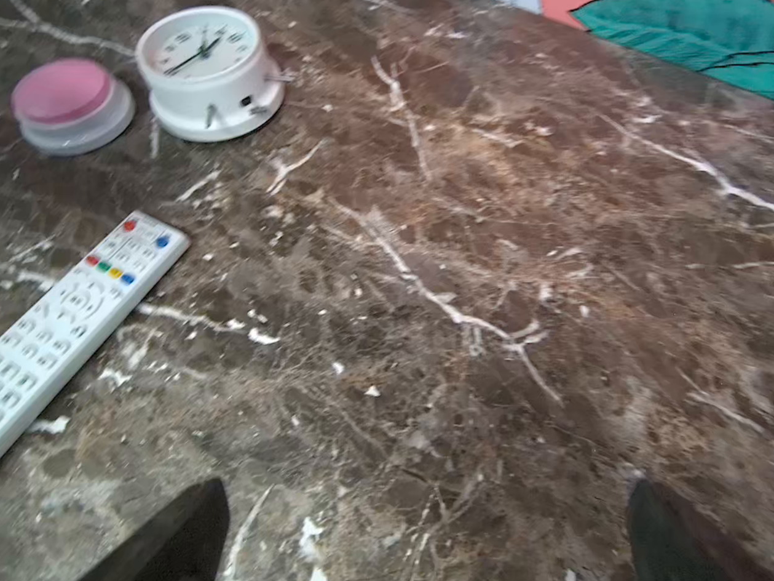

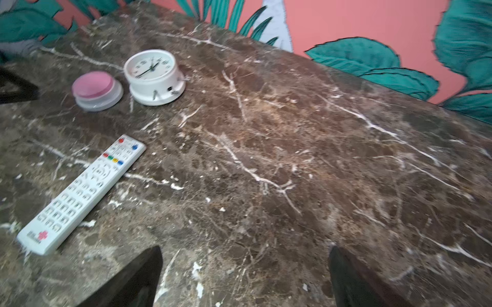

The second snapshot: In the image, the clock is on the left.
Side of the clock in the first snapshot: left.
